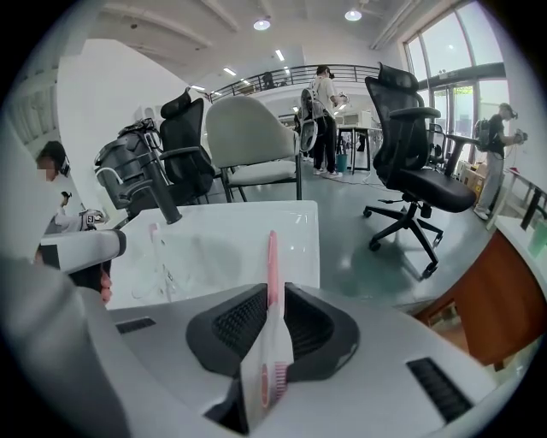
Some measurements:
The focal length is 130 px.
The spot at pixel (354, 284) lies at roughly 51.5 centimeters from the camera.
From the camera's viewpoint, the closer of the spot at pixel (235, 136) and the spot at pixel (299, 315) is the spot at pixel (299, 315).
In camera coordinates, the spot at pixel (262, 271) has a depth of 15.1 centimeters.
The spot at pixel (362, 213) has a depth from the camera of 94.0 centimeters.
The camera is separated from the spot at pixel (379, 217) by 85.5 centimeters.
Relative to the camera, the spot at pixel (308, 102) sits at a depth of 122.6 centimeters.
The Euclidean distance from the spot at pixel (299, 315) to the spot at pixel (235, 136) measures 58.1 centimeters.
